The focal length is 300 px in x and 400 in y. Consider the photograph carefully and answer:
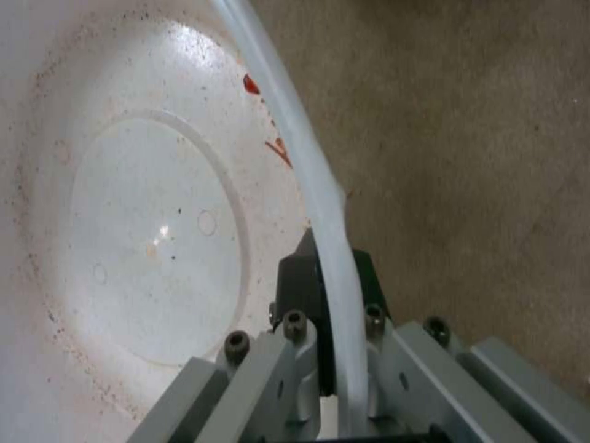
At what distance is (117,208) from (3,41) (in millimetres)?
85

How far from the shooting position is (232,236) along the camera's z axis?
0.176m

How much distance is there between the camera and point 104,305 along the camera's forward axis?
19.8cm

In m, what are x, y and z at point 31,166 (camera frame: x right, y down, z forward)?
(-0.166, -0.027, 0.185)

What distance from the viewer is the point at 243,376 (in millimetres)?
75

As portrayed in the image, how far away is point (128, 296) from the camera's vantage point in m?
0.194

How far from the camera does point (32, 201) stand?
18.9 cm

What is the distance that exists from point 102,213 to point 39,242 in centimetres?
4.9

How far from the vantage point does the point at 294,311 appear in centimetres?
9.9

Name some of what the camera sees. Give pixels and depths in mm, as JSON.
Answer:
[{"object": "container", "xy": [154, 234], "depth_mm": 183}]

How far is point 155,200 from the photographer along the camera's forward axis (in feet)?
0.588

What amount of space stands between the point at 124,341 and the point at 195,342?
0.173ft

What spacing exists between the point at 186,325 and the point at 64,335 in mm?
88

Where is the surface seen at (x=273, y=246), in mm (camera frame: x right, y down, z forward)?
(-12, 10, 170)

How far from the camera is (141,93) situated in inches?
6.77
